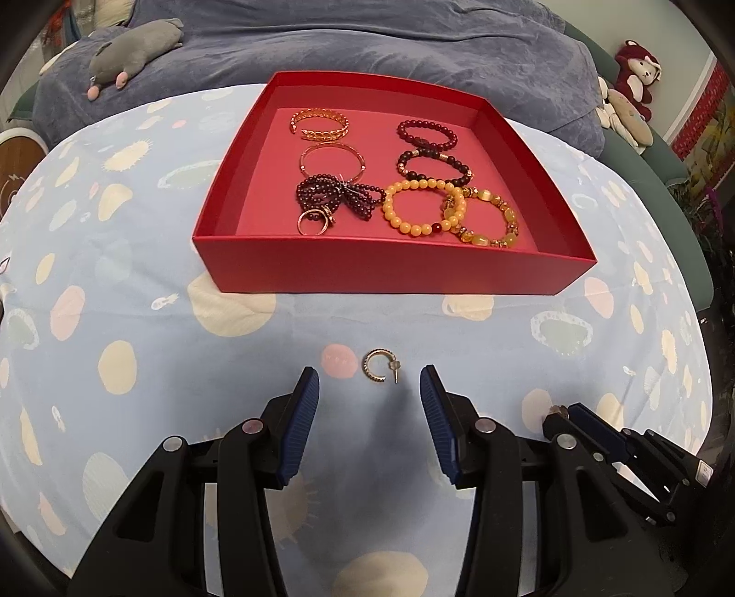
distance from camera to the blue cloth at (138,322): 130 millimeters
distance from camera to pixel (427,294): 171 millimeters
pixel (448,403) depth from viewpoint: 90 millimeters
estimated depth of pixel (297,226): 178 millimeters
3D distance between pixel (427,294) and the blue cloth at (138,322): 182 millimeters
3D dist pixel (432,285) to pixel (256,182): 152 millimeters
pixel (256,182) depth: 194 millimeters
